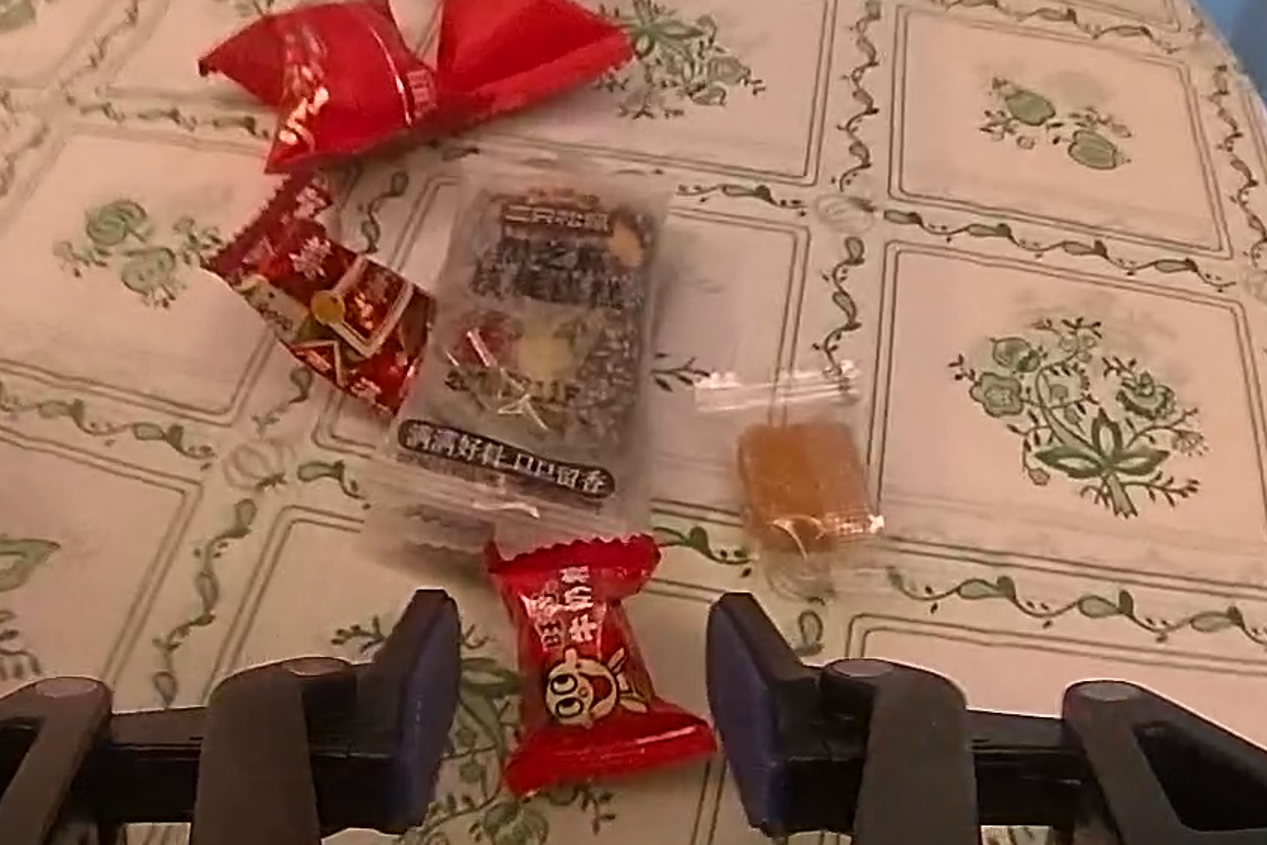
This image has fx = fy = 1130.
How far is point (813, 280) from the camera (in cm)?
22.8
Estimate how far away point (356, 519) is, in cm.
19.6
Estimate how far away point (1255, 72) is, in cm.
68.0
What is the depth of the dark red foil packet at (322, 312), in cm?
20.6
